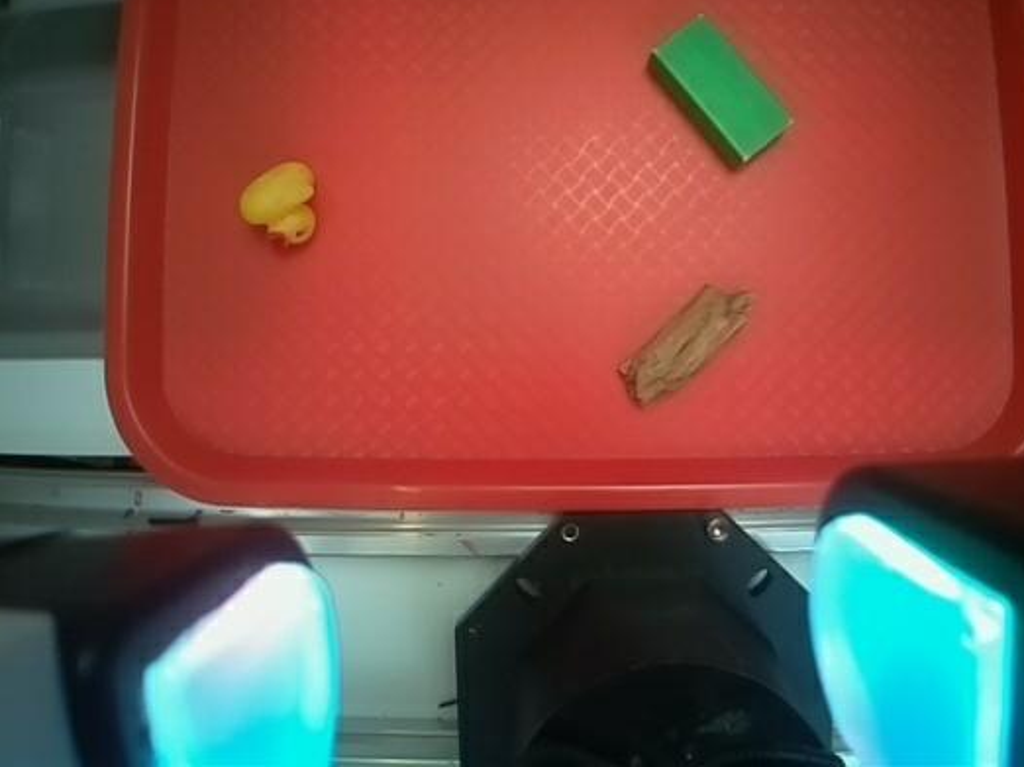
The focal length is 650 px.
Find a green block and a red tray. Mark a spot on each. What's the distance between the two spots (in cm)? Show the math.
Green block: at (730, 104), depth ≈ 29.3 cm
Red tray: at (424, 10), depth ≈ 30.4 cm
Difference across the image ≈ 15.1 cm
Depth difference = 30.4 - 29.3 = 1.1 cm
Total distance = sqrt(difference across the image^2 + depth difference^2) = sqrt(15.1^2 + 1.1^2) = 15.1 cm
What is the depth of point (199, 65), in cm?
29.9
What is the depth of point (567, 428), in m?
0.293
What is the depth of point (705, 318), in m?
0.290
